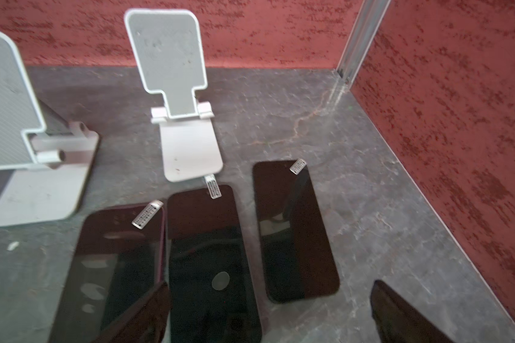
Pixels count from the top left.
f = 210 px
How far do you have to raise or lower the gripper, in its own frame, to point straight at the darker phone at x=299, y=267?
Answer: Down by 7.3 cm
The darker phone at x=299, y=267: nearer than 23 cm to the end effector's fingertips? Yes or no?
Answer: Yes
